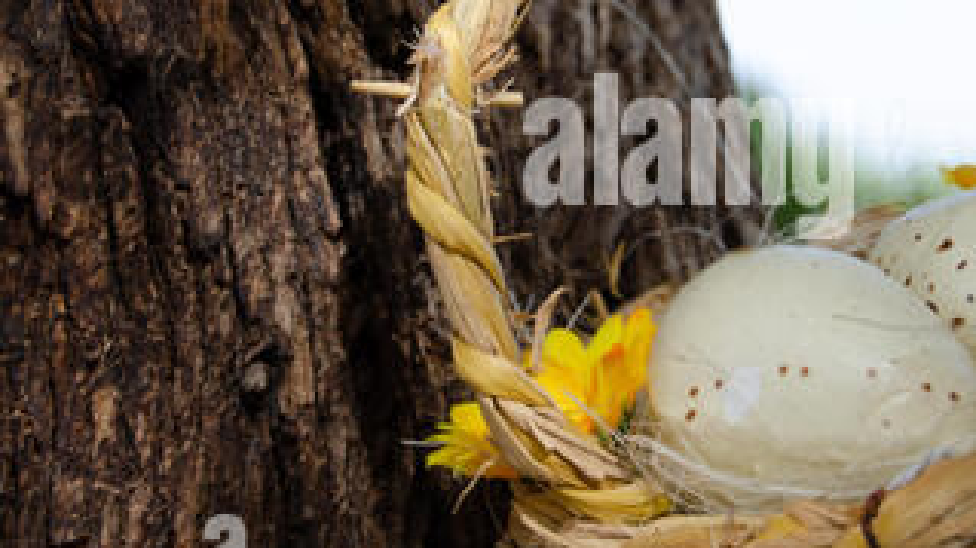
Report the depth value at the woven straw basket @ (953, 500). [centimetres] 23.0cm
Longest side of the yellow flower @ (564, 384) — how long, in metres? 0.039m
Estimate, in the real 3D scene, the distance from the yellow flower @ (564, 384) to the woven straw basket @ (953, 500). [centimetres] 6.5cm
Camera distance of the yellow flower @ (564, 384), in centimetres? 26.8cm
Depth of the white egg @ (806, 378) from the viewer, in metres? 0.252m
